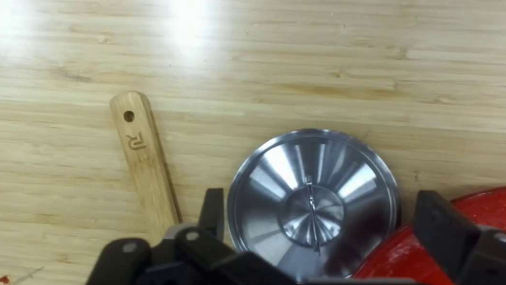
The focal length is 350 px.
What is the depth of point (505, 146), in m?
0.229
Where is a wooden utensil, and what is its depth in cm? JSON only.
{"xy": [131, 109], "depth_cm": 23.8}
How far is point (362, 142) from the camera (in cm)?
23.3
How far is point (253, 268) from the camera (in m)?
0.092
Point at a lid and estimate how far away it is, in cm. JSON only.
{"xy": [312, 205], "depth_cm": 23.9}
